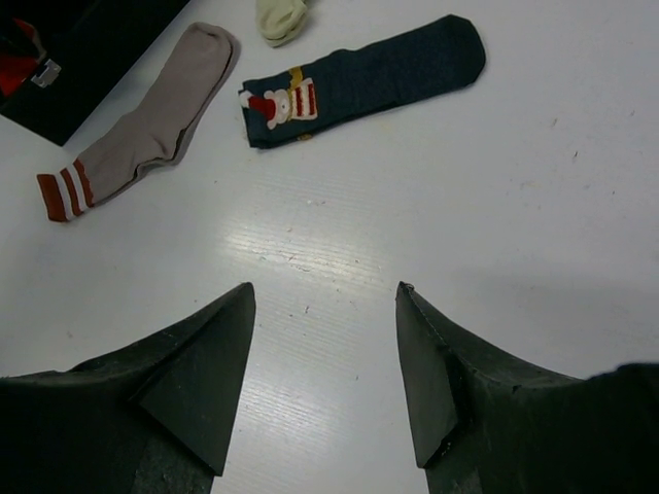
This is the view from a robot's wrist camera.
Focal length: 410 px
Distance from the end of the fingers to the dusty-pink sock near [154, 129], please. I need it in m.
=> 0.390 meters
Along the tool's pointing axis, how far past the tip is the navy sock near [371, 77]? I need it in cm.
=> 30.4 centimeters
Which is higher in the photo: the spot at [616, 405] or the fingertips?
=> the fingertips
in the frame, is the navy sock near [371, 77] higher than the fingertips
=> yep
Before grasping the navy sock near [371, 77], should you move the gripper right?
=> yep
